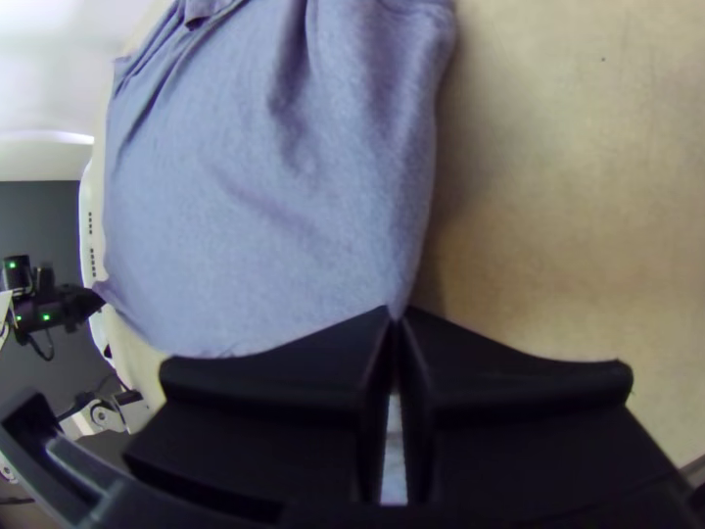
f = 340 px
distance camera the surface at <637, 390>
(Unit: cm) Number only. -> 8.1
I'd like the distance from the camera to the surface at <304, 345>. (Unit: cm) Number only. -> 6.6
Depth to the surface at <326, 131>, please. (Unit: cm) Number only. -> 14.1
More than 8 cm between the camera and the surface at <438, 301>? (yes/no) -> Yes.
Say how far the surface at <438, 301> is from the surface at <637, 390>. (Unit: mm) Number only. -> 87
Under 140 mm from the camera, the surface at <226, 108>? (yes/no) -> No.
